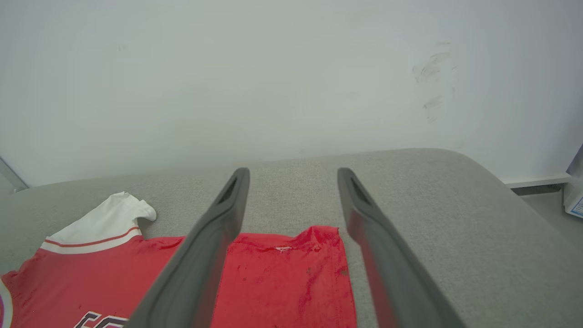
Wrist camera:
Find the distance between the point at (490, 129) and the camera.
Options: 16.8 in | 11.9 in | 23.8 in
23.8 in

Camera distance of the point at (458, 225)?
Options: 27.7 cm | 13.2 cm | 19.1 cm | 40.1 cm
27.7 cm

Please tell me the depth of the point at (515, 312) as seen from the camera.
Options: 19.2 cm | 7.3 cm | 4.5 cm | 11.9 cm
19.2 cm

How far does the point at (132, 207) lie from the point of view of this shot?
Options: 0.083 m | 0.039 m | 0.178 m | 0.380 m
0.380 m

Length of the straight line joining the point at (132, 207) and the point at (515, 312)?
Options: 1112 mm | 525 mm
525 mm

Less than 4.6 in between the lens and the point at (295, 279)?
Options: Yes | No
No

